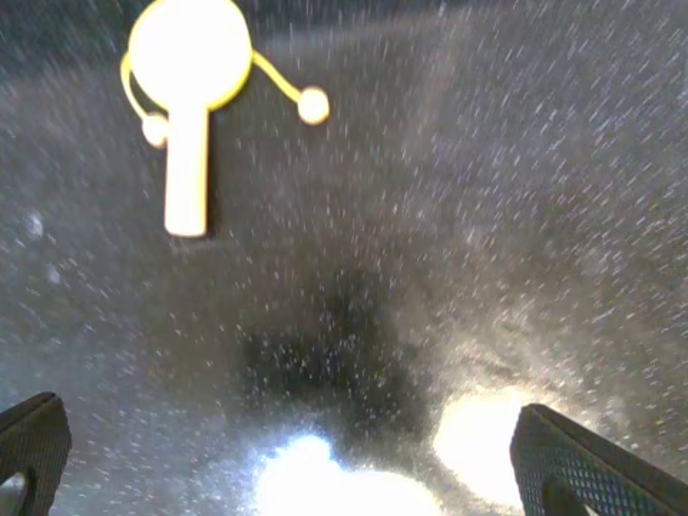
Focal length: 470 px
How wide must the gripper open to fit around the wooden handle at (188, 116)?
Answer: Just about 0.015 metres.
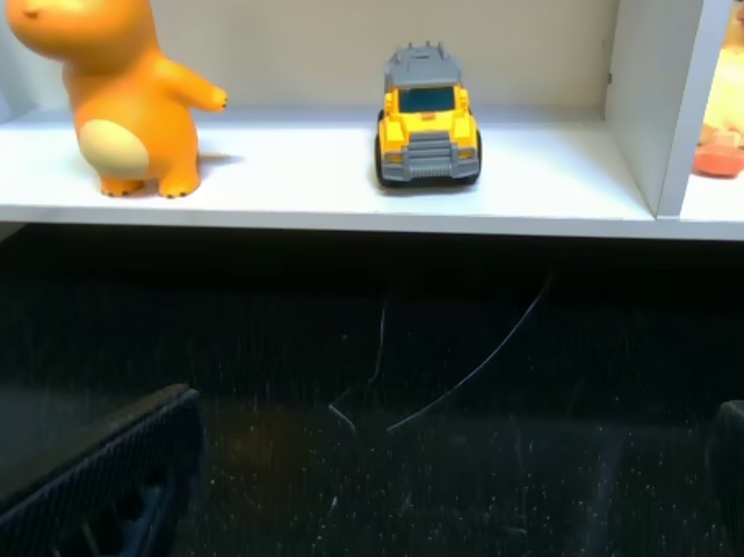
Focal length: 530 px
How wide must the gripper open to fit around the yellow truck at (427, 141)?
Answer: Just about 0.055 metres.
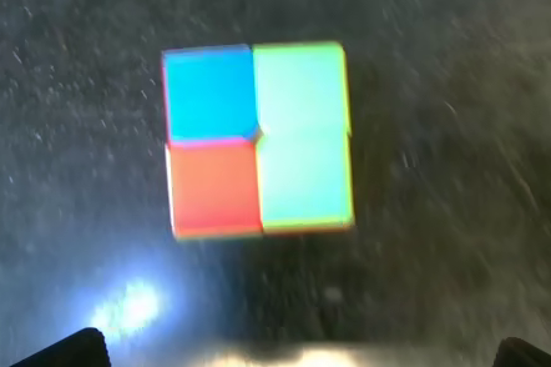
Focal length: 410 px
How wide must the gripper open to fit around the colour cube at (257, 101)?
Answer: Just about 0.049 metres.
